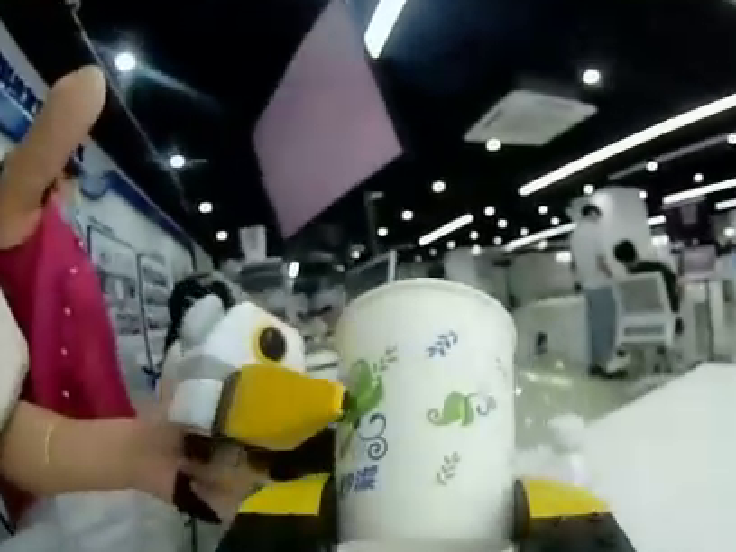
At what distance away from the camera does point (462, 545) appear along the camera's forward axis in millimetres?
82

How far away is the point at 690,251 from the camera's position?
2363 millimetres

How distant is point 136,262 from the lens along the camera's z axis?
3053mm

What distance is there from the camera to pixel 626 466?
1.368ft

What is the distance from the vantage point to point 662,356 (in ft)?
7.529

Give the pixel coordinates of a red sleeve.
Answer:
(55, 305)

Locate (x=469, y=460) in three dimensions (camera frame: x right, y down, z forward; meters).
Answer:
(0.026, 0.048, 0.090)

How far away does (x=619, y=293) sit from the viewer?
2.447 m

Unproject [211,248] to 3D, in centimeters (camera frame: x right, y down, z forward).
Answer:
(-224.0, -43.3, 517.5)

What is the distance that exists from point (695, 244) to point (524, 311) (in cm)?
301.2

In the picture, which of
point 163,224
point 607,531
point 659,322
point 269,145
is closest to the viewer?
point 607,531

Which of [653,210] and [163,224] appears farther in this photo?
[653,210]

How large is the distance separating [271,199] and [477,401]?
1.030 meters

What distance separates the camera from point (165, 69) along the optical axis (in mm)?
2231

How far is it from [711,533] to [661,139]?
548.7 centimetres

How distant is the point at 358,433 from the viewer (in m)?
0.100

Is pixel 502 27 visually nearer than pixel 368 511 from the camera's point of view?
No

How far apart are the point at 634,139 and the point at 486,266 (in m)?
2.842

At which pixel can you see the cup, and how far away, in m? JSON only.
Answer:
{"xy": [424, 412], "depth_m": 0.096}
